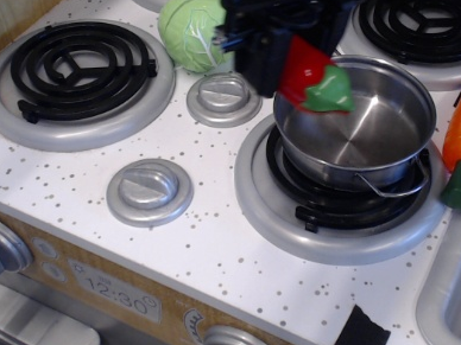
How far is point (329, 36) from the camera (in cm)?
38.0
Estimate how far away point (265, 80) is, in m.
0.365
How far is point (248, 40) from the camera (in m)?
0.347
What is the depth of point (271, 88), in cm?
37.6
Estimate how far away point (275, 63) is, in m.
0.359
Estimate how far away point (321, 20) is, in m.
0.381
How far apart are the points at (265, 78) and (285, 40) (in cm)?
2.4
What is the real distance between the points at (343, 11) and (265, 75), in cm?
5.3
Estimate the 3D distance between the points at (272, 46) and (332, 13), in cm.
4.4
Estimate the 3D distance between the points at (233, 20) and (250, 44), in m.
0.026
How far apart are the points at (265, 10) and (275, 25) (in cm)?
0.9
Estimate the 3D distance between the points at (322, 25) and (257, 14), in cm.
5.1
